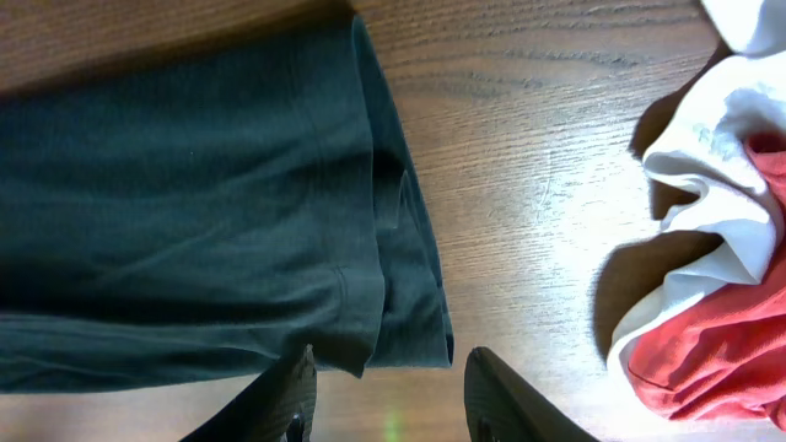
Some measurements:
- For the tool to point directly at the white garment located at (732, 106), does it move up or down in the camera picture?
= up
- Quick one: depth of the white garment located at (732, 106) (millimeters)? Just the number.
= 149
